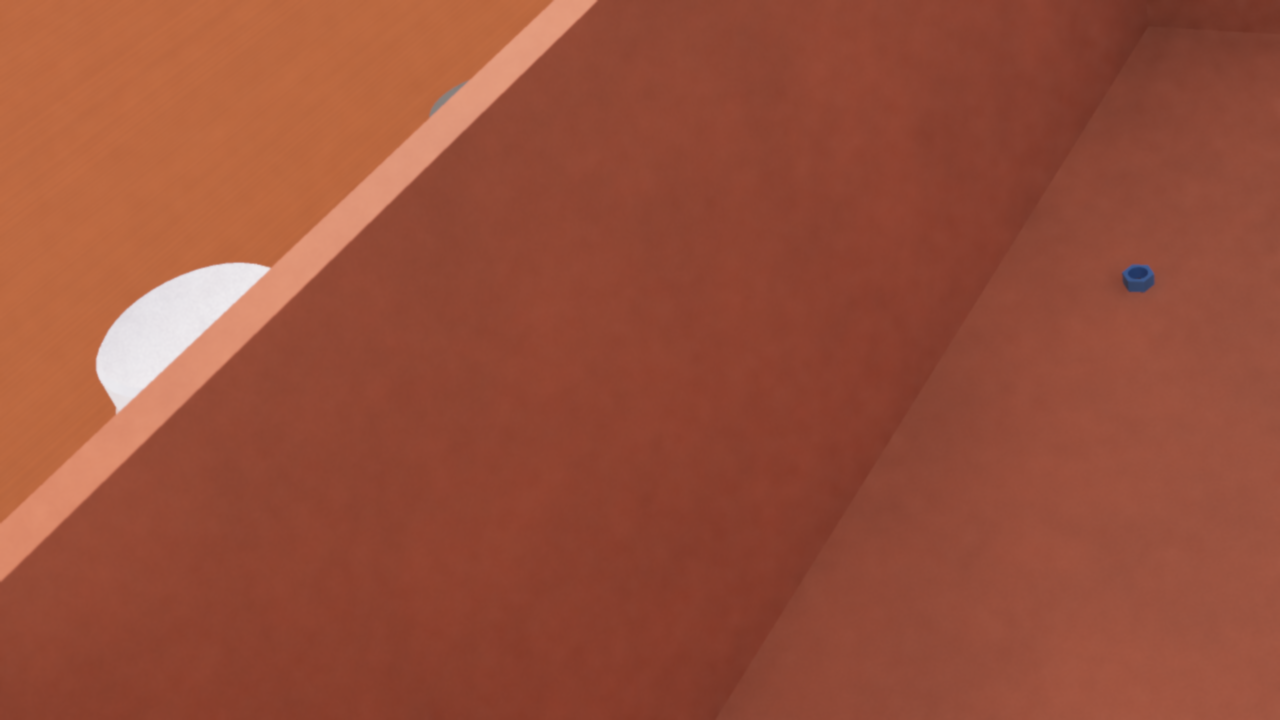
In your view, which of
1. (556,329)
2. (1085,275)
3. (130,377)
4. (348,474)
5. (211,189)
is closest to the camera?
(348,474)

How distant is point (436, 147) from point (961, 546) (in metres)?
0.246

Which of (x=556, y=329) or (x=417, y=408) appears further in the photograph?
(x=556, y=329)

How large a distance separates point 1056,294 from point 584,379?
258mm

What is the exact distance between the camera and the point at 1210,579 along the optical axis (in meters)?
0.471

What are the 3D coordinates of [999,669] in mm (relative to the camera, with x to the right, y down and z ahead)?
(104, 90, 465)

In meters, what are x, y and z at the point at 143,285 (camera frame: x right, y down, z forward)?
(-0.281, -0.042, 0.910)

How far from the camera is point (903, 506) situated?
0.523 meters

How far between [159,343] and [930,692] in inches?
9.46

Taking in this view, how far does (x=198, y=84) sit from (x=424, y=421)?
2.065 ft

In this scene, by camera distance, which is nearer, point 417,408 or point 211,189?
point 417,408

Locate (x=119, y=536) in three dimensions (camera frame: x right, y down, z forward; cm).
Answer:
(-9.0, 3.0, 27.8)

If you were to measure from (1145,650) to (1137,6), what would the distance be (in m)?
0.336

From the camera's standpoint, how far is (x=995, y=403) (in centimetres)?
54.9

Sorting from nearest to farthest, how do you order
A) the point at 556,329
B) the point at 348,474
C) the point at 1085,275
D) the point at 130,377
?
the point at 348,474, the point at 556,329, the point at 130,377, the point at 1085,275

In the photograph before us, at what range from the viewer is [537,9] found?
1.130 m

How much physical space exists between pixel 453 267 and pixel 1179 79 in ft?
1.422

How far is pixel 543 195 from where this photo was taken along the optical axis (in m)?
0.361

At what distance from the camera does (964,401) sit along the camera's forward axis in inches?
21.80

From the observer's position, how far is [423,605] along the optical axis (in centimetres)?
35.1

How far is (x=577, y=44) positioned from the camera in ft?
1.189

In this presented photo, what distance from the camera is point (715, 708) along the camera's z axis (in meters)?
0.475

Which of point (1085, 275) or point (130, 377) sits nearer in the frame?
point (130, 377)
